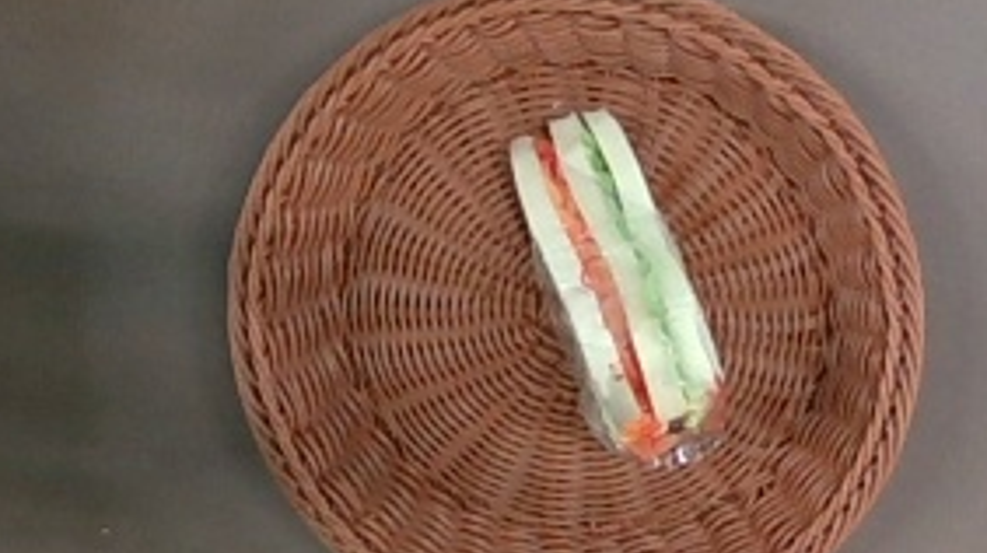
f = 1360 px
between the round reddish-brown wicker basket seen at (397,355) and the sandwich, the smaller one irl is the sandwich.
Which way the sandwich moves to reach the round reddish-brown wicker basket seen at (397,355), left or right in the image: left.
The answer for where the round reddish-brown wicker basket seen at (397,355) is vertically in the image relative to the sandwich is down.
